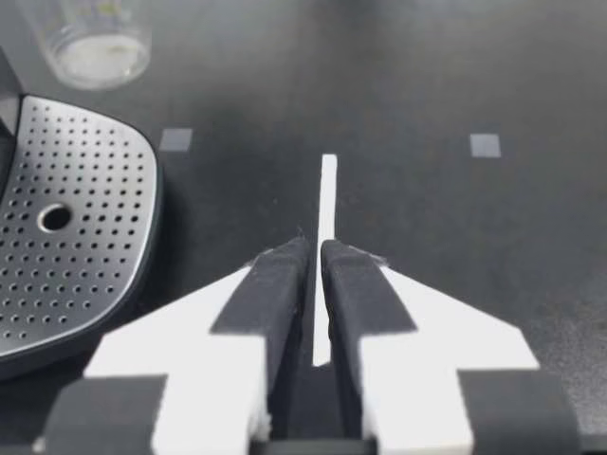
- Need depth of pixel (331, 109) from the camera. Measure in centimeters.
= 43.0
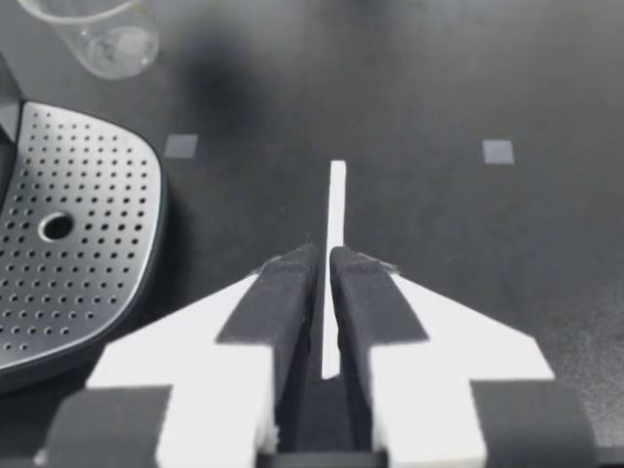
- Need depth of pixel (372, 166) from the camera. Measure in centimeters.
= 41.0
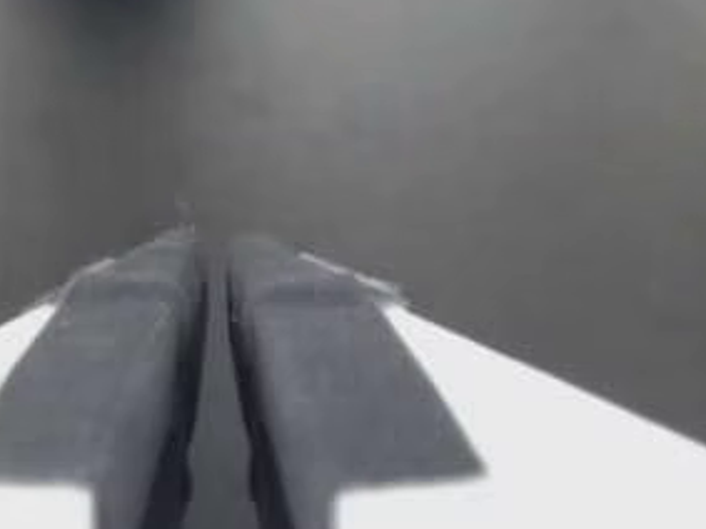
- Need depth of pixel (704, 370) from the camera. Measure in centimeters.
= 51.4
